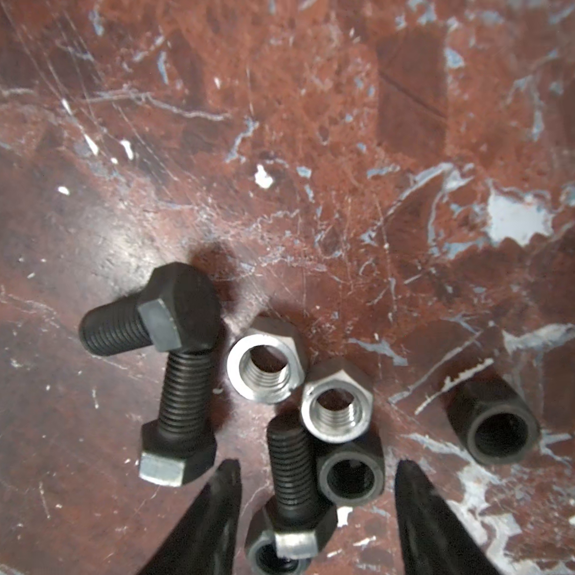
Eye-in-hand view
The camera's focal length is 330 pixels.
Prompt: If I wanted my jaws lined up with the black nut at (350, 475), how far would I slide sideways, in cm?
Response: right 1.4

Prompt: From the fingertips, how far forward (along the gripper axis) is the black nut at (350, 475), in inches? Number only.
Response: 0.6

